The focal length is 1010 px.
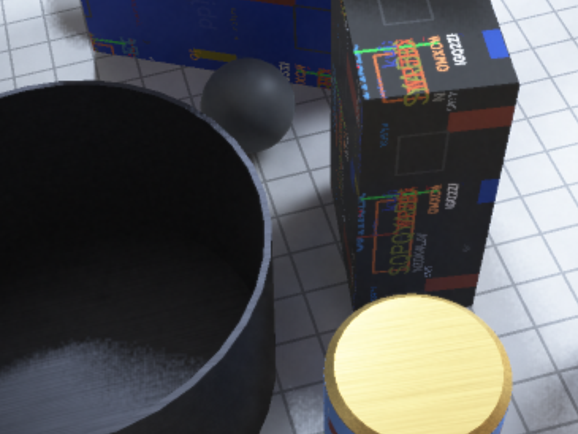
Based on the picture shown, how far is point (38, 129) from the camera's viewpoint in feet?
1.702

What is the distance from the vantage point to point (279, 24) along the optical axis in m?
0.615

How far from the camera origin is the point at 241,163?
0.468 m

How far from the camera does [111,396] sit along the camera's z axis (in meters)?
0.516

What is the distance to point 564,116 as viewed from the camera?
628 mm

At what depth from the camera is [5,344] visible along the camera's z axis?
536 millimetres

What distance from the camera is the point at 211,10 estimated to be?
620 mm

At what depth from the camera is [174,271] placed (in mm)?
562

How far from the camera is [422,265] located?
510 mm
